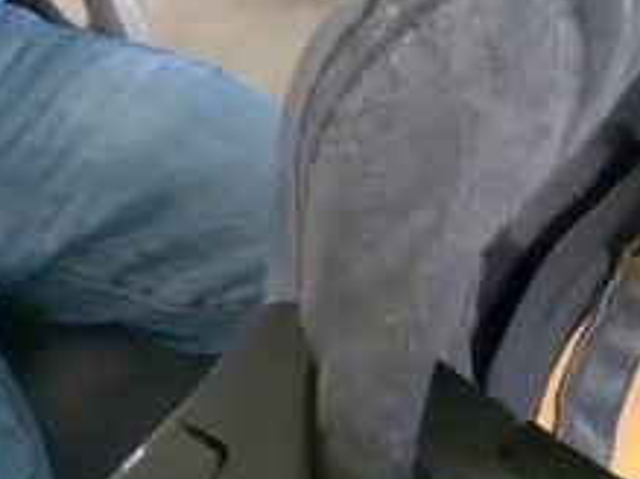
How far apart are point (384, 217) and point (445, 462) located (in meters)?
0.02

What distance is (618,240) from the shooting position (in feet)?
0.52

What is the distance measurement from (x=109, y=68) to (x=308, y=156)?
600mm

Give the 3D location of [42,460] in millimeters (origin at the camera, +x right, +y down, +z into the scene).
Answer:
(-182, 144, 613)

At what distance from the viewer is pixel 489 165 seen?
0.08 metres

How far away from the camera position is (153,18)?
1.61 meters

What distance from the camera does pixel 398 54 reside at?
86 mm

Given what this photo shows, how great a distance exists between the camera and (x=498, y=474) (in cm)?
6.9

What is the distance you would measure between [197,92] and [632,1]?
0.58 m

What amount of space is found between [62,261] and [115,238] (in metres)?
0.04

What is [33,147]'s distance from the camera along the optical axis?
621mm

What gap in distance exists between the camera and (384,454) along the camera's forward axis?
80 millimetres

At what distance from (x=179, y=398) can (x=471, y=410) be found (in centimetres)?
62.4

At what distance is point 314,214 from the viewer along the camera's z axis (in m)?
0.09

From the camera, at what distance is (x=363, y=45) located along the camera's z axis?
0.09 metres

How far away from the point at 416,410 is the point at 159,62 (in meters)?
0.62

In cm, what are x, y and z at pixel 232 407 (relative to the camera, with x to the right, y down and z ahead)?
(-0.7, 1.4, 7.8)

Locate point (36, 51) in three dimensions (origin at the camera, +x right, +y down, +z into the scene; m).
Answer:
(-0.209, -0.138, 0.672)
